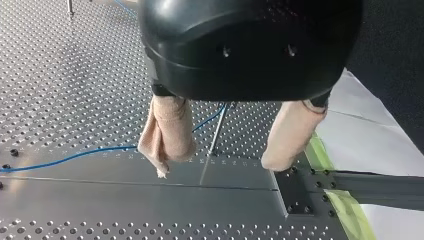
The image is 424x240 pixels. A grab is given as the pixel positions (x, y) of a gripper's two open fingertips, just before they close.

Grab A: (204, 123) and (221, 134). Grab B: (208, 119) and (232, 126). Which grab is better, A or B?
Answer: B

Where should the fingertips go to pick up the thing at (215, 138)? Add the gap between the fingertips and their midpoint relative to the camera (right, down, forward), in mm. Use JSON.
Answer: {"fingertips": [[213, 116], [230, 121]], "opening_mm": 30, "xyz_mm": [11, -18, 524]}

